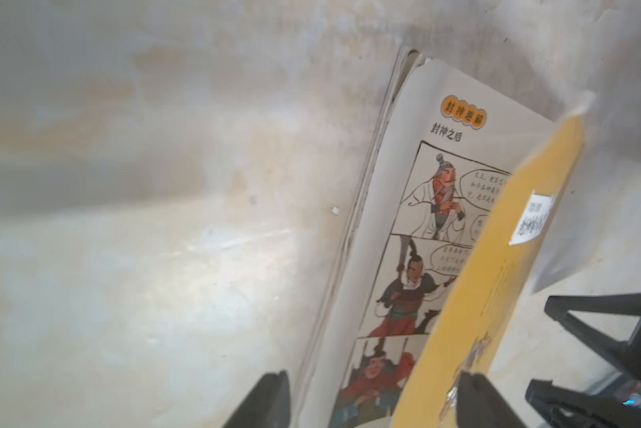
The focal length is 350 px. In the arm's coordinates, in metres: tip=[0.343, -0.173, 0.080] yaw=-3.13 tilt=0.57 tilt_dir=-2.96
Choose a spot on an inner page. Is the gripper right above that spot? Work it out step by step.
Inner page: at (414, 233)
Spot straight below the gripper: (281, 262)
Gap right in the picture: about 0.071 m
Gap up in the picture: about -0.008 m (measured parallel to the ground, though from here the point appears above the landing spot)
Picture right, in the arm's axes = (cos(yaw), sin(yaw)) = (cos(-3.13), sin(-3.13)) = (-1.000, -0.012)
Picture up, in the arm's axes = (-sin(yaw), cos(yaw)) = (0.012, -1.000)
Move = gap right * picture right + gap up * picture up = 0.071 * (-1.000, -0.012) + (-0.008) * (0.012, -1.000) = (-0.071, 0.007) m
New position = tip + move = (0.343, -0.173) + (-0.071, 0.007) = (0.272, -0.166) m
Length of the move = sqrt((-0.071)^2 + 0.007^2) = 0.071 m
Lined up (within 0.02 m)? 0.071 >= 0.02, so no
